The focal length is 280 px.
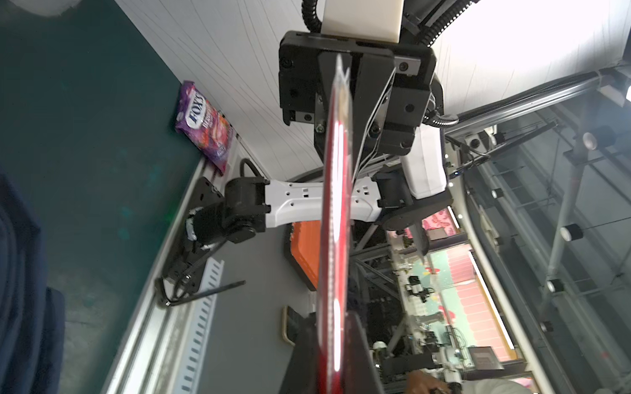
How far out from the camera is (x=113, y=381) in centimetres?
34.0

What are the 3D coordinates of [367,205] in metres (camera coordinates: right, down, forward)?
(0.091, 0.012, 0.487)

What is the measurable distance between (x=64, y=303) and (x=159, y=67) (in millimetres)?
406

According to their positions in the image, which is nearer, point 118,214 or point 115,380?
point 115,380

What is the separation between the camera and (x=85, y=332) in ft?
1.068

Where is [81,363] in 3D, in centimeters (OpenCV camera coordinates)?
(-24.3, 16.1, 31.5)

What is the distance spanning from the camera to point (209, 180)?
586mm

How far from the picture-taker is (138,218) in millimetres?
416

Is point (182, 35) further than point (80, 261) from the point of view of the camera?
Yes

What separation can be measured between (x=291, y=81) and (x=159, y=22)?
0.511m

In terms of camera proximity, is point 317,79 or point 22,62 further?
point 22,62

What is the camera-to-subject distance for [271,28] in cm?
54.1

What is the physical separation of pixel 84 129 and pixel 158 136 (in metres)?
0.121

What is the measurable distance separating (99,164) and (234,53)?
32.9cm

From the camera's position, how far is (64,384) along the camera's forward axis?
11.76 inches

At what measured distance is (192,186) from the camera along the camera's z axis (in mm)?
535

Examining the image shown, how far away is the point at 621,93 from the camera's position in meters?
0.571
